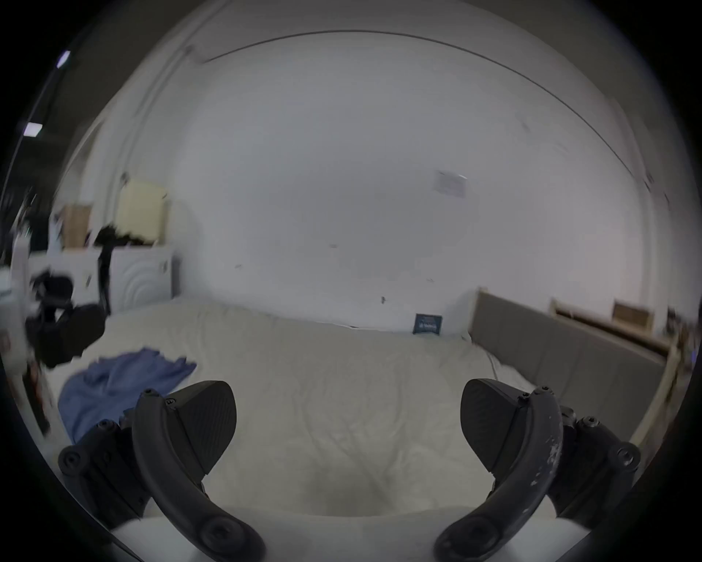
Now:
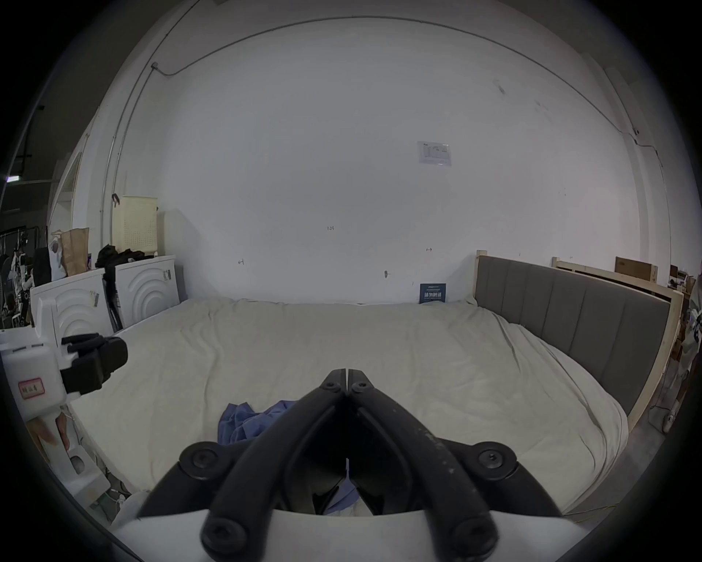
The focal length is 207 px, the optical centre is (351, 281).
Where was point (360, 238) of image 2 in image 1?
[361, 260]
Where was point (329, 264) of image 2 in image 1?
[326, 282]
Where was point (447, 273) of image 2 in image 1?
[445, 306]
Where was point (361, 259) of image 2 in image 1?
[359, 282]
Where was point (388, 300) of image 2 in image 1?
[381, 326]
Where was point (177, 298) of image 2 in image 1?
[169, 292]
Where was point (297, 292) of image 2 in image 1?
[290, 305]
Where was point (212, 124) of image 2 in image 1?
[230, 121]
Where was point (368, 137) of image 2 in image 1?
[383, 157]
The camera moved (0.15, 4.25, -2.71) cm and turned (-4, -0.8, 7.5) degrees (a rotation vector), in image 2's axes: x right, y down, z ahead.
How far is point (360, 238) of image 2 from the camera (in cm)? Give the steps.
Same point in image 1: (361, 260)
Lens distortion: small
Without the rotation = (361, 260) rotated by (4, 0.8, -7.5) degrees = (360, 244)
Shift in y = 244 - 238 = 6 px, too small to triangulate
Depth by eye ~ 123.0 cm
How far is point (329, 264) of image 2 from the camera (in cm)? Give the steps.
Same point in image 1: (326, 282)
Lens distortion: small
Without the rotation = (326, 282) rotated by (4, 0.8, -7.5) degrees = (328, 271)
Shift in y = 271 - 264 = 7 px, too small to triangulate
Depth by eye ~ 126.8 cm
